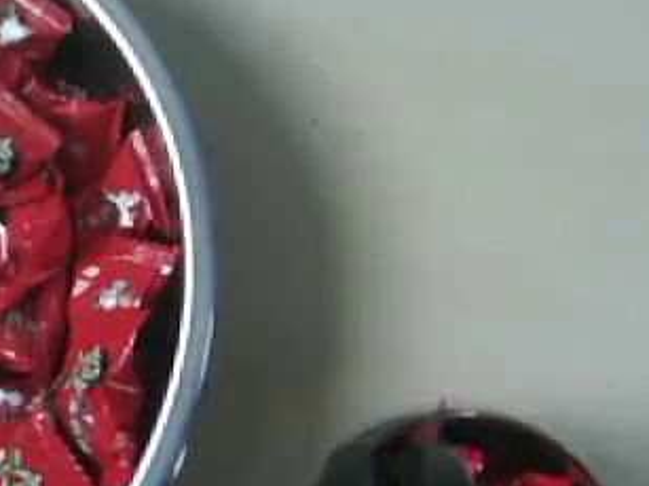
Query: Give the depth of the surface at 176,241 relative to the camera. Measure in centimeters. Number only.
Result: 26.6
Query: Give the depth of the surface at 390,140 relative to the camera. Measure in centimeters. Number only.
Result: 28.8
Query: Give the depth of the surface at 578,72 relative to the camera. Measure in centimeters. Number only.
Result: 28.9
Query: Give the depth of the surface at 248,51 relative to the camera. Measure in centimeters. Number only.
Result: 29.7
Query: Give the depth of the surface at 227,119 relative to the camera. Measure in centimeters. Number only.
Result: 29.3
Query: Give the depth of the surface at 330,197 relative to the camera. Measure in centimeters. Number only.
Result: 28.6
